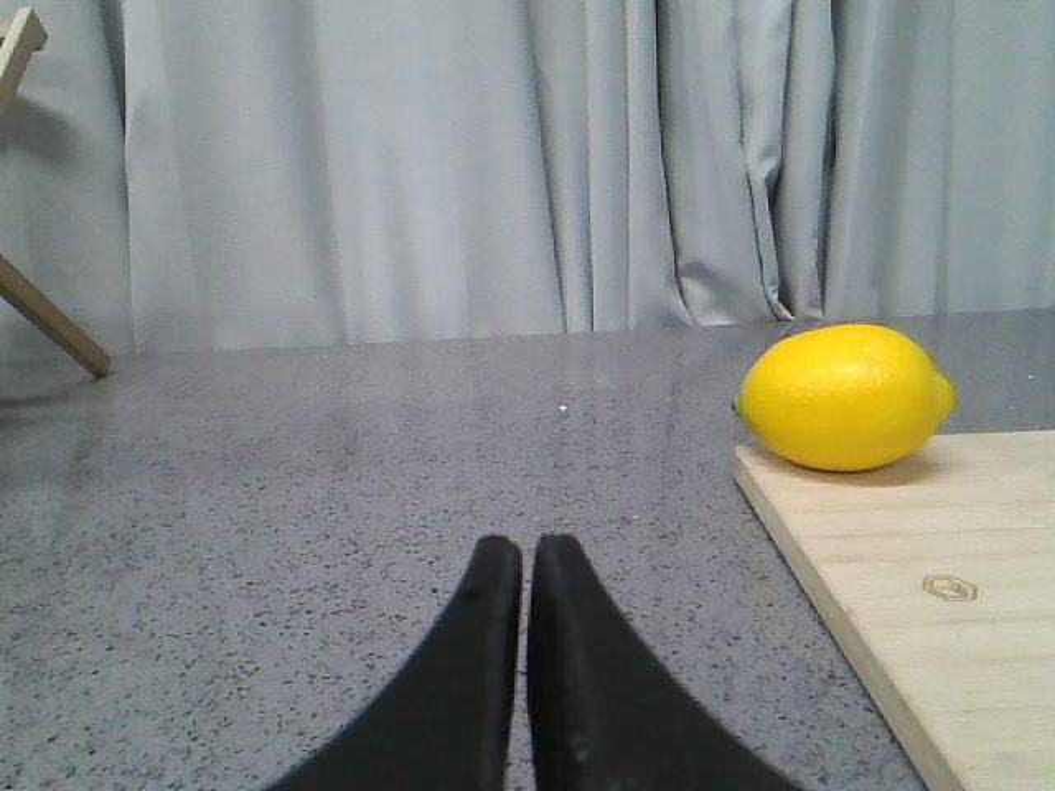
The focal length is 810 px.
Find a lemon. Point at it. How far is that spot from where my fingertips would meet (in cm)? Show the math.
Where the fingertips would meet: pixel (525, 593), depth ≈ 11.6 cm
Lemon: pixel (844, 396), depth ≈ 34.7 cm
Ahead = object depth - fingertip depth = 34.7 - 11.6 = 23.1 cm
Right of the fingertips ≈ 13.5 cm
Down from the fingertips ≈ -1.9 cm
Straight-line distance = √(ahead² + right² + down²) = √(23.1² + 13.5² + (-1.9)²) = 26.8 cm
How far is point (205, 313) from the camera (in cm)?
71.0
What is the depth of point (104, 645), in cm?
30.7
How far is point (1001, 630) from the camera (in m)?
0.259
